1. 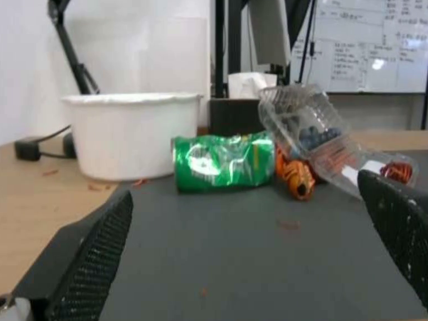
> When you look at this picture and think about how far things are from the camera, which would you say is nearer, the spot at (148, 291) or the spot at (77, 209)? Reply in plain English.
Closer: the spot at (148, 291)
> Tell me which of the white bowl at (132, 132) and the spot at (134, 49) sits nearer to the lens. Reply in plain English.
Pretty sure it's the white bowl at (132, 132).
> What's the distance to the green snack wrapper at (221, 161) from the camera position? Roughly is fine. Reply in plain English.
35 centimeters or so.
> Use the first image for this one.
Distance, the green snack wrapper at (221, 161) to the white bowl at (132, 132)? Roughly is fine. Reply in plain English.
Estimated: 13 centimeters.
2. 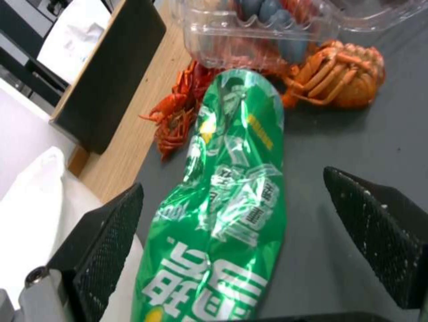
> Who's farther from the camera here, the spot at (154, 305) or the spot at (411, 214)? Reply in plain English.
The spot at (154, 305) is more distant.
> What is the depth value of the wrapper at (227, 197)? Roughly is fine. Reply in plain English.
Looks like 13 centimeters.
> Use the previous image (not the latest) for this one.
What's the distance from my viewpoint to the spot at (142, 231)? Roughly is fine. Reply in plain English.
27 centimeters or so.
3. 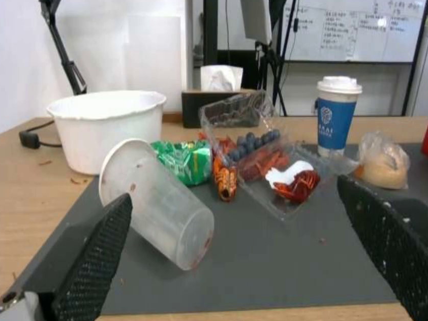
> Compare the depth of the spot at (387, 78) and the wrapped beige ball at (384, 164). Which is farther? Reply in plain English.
The spot at (387, 78) sits farther back.
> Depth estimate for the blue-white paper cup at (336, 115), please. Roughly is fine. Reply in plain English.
It's roughly 52 centimeters from the lens.
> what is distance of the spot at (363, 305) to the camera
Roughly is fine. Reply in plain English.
About 24 centimeters.
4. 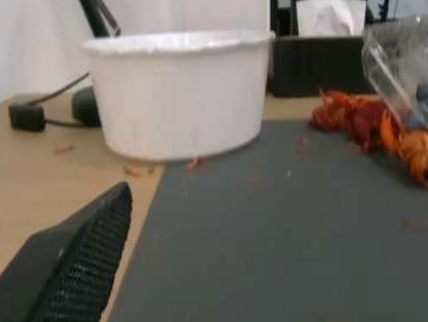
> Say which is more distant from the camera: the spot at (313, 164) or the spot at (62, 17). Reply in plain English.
The spot at (62, 17) sits farther back.
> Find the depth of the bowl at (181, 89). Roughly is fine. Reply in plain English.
Its depth is about 37 centimeters.
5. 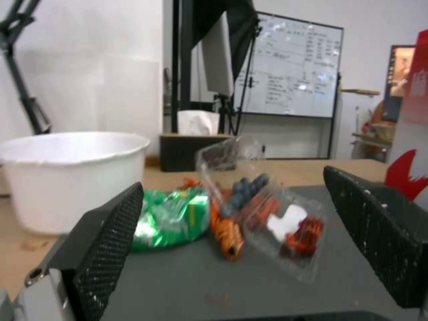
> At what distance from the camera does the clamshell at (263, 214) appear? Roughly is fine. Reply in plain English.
It's about 36 centimeters away.
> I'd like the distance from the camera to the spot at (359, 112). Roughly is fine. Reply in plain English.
The camera is 225 centimeters from the spot at (359, 112).
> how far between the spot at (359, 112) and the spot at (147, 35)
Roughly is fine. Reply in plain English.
Approximately 236 centimeters.
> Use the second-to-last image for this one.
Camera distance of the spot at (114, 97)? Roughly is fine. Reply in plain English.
Roughly 39 centimeters from the viewpoint.
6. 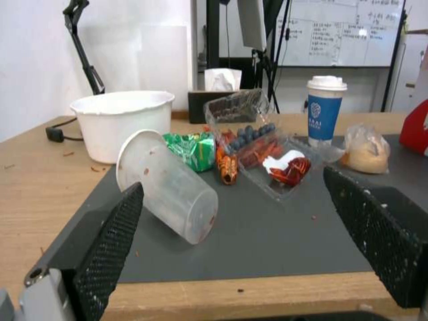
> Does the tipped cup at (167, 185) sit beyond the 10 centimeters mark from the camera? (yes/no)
yes
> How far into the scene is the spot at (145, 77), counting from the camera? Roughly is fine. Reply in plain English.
That's 75 centimeters.
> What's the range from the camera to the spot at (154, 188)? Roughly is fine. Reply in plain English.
Approximately 28 centimeters.
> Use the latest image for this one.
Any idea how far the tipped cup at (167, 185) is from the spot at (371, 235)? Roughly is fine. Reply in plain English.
Somewhere around 22 centimeters.
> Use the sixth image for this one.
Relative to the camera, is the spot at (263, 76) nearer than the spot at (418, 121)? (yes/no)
no
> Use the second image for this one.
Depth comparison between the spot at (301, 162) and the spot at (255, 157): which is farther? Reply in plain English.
The spot at (301, 162) is farther.
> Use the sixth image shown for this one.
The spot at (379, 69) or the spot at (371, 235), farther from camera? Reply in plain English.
the spot at (379, 69)
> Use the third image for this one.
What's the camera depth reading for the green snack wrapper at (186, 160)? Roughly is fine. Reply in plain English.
Approximately 42 centimeters.
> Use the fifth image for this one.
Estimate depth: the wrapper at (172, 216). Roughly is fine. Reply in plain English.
Approximately 30 centimeters.
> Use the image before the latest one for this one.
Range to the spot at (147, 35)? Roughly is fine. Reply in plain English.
About 64 centimeters.
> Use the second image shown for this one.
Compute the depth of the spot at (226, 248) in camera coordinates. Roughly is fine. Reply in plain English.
Somewhere near 12 centimeters.
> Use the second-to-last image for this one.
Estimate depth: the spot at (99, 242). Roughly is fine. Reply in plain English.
Around 8 centimeters.
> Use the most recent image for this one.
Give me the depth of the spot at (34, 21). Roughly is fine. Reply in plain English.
The spot at (34, 21) sits about 71 centimeters away.
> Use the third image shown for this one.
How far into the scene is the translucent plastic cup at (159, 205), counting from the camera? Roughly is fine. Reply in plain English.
I'd say 27 centimeters.
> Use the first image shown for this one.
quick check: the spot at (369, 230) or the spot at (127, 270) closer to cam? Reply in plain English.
the spot at (127, 270)
